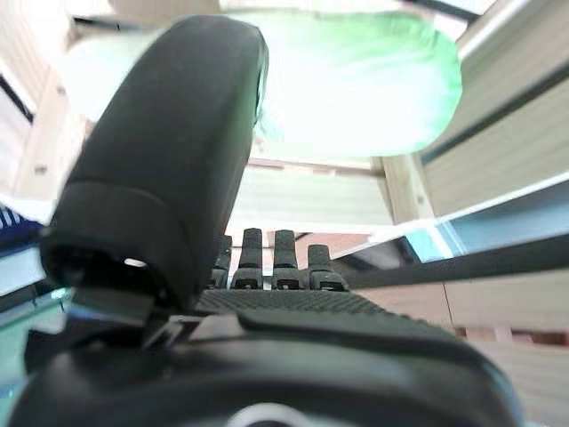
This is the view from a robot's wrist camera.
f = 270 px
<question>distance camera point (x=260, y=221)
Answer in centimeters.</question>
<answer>Roughly 27.7 cm</answer>
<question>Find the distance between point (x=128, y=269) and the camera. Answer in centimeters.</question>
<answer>Roughly 5.7 cm</answer>
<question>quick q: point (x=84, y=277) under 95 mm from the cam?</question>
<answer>Yes</answer>
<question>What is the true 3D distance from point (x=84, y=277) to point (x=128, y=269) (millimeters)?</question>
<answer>Roughly 9 mm</answer>
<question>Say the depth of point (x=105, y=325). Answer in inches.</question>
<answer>Roughly 2.0 in</answer>
